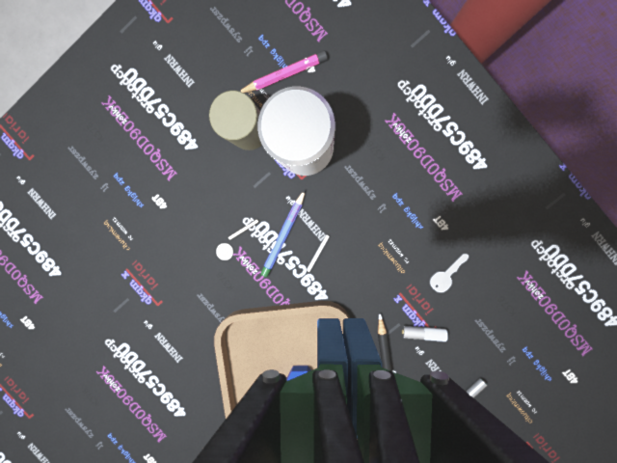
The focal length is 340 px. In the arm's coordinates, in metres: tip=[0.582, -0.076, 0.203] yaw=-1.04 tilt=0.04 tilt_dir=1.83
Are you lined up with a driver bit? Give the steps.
Driver bit: pixel (317, 253)
Spot straight below the gripper: (333, 250)
Error right in the picture: about -0.019 m
Error up in the picture: about -0.003 m
Picture right, in the arm's axes = (cos(yaw), sin(yaw)) = (cos(-1.04), sin(-1.04)) = (0.506, -0.862)
Picture up, in the arm's axes = (-sin(yaw), cos(yaw)) = (0.862, 0.506)
Move = error right * picture right + error up * picture up = -0.019 * (0.506, -0.862) + (-0.003) * (0.862, 0.506) = (-0.012, 0.015) m
Goal = tip + move = (0.582, -0.076) + (-0.012, 0.015) = (0.570, -0.061) m
Distance to move = sqrt((-0.012)^2 + 0.015^2) = 0.019 m
Lined up (within 0.02 m)? 0.019 < 0.02, so yes
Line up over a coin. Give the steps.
Coin: pixel (225, 251)
Spot straight below the gripper: (333, 250)
Error right in the picture: about -0.134 m
Error up in the picture: about 0.000 m
Picture right, in the arm's axes = (cos(yaw), sin(yaw)) = (cos(-1.04), sin(-1.04)) = (0.506, -0.862)
Picture up, in the arm's axes = (-sin(yaw), cos(yaw)) = (0.862, 0.506)
Move = error right * picture right + error up * picture up = -0.134 * (0.506, -0.862) + 0.000 * (0.862, 0.506) = (-0.068, 0.116) m
Goal = tip + move = (0.582, -0.076) + (-0.068, 0.116) = (0.514, 0.040) m
Distance to move = sqrt((-0.068)^2 + 0.116^2) = 0.134 m
Lined up to begin with (within 0.02 m)? 0.134 >= 0.02, so no
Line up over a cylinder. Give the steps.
Cylinder: pixel (236, 120)
Spot straight below the gripper: (333, 250)
Error right in the picture: about -0.097 m
Error up in the picture: about 0.141 m
Picture right, in the arm's axes = (cos(yaw), sin(yaw)) = (cos(-1.04), sin(-1.04)) = (0.506, -0.862)
Picture up, in the arm's axes = (-sin(yaw), cos(yaw)) = (0.862, 0.506)
Move = error right * picture right + error up * picture up = -0.097 * (0.506, -0.862) + 0.141 * (0.862, 0.506) = (0.072, 0.155) m
Goal = tip + move = (0.582, -0.076) + (0.072, 0.155) = (0.654, 0.079) m
Distance to move = sqrt(0.072^2 + 0.155^2) = 0.171 m
Lined up to begin with (within 0.02 m)? 0.171 >= 0.02, so no
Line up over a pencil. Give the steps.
Pencil: pixel (282, 235)
Spot straight below the gripper: (333, 250)
Error right in the picture: about -0.061 m
Error up in the picture: about 0.019 m
Picture right, in the arm's axes = (cos(yaw), sin(yaw)) = (cos(-1.04), sin(-1.04)) = (0.506, -0.862)
Picture up, in the arm's axes = (-sin(yaw), cos(yaw)) = (0.862, 0.506)
Move = error right * picture right + error up * picture up = -0.061 * (0.506, -0.862) + 0.019 * (0.862, 0.506) = (-0.014, 0.062) m
Goal = tip + move = (0.582, -0.076) + (-0.014, 0.062) = (0.568, -0.014) m
Distance to move = sqrt((-0.014)^2 + 0.062^2) = 0.064 m
Lined up to begin with (within 0.02 m)? 0.064 >= 0.02, so no
